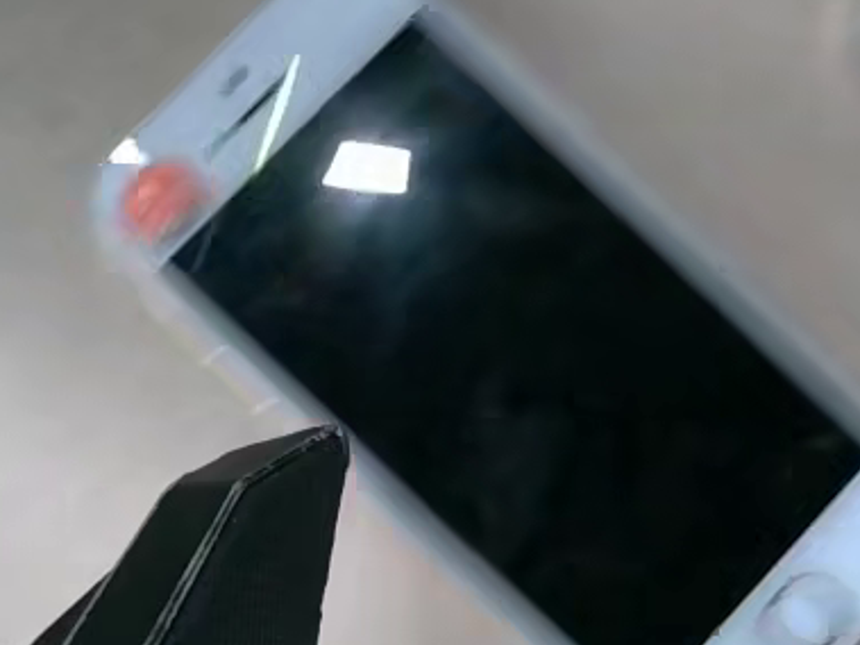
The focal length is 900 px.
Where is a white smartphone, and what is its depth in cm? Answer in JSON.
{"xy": [380, 232], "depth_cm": 12.1}
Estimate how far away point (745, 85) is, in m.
0.127
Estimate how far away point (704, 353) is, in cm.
11.8
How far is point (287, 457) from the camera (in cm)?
8.5
